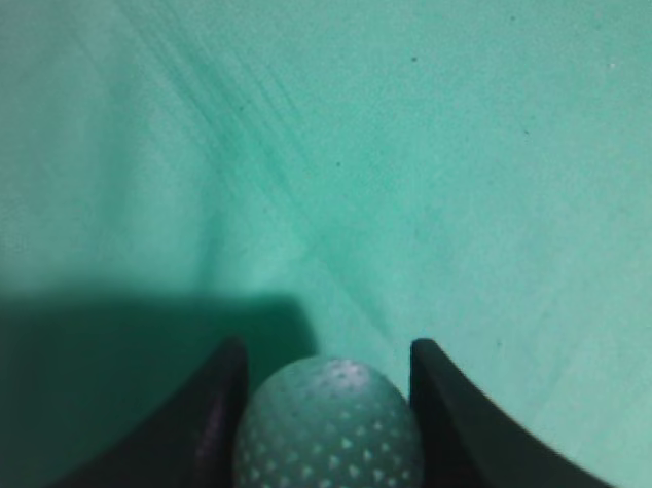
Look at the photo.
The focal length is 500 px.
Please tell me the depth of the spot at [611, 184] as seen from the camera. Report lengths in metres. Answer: 0.171 metres
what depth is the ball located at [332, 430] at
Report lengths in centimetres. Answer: 9.1 centimetres
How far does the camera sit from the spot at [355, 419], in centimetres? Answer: 9.2 centimetres
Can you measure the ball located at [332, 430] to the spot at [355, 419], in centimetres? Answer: 0.5 centimetres
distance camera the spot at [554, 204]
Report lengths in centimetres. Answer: 16.9 centimetres
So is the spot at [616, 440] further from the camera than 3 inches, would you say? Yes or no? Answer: yes
